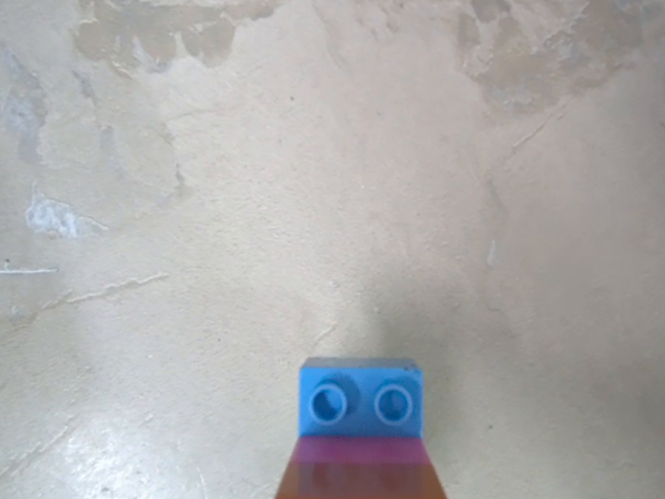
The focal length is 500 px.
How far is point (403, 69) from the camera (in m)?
0.194
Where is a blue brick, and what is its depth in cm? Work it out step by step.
Location: (361, 397)
Edge pixels: (299, 396), (422, 398)
Size in pixels = sqrt((422 - 299)**2 + (398 - 396)**2) = 123 px
True size ~ 3.0 cm
Distance from the camera = focal length * true size / size in pixels = 500 * 3.0 / 123 = 12.2 cm
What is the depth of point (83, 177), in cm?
18.4
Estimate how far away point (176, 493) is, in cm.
18.1
